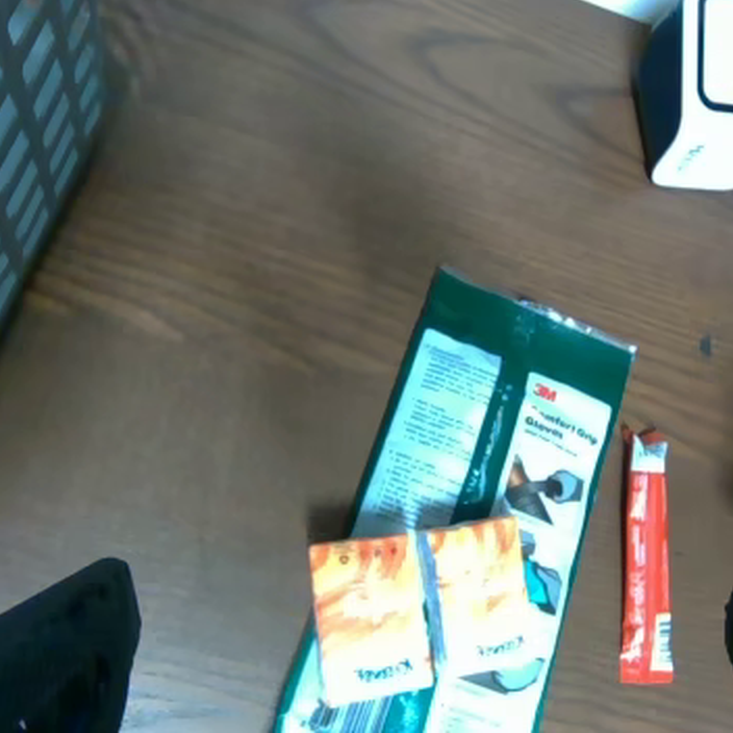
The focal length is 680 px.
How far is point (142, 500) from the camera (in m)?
0.355
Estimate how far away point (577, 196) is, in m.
0.483
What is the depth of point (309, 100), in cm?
45.0
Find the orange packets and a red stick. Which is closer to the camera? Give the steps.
Orange packets: pixel (371, 611), depth ≈ 33.2 cm
Red stick: pixel (648, 557), depth ≈ 40.4 cm
Depths: 33.2 < 40.4
Answer: orange packets
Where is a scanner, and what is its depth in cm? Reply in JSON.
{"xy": [715, 86], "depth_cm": 45.6}
